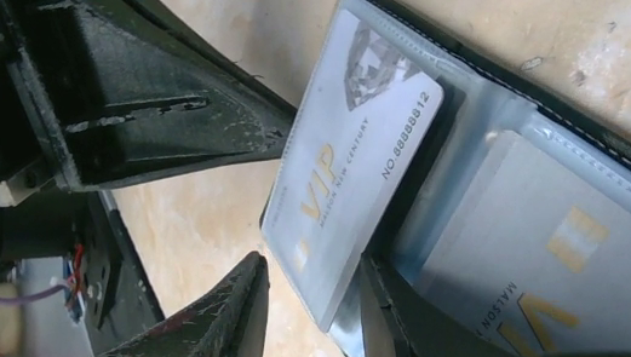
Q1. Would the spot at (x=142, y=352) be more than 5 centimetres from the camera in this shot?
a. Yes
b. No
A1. a.

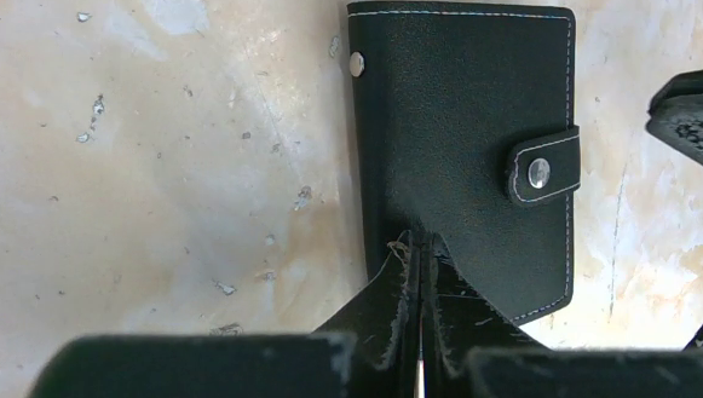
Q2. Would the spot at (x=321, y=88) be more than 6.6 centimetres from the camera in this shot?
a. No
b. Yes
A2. b.

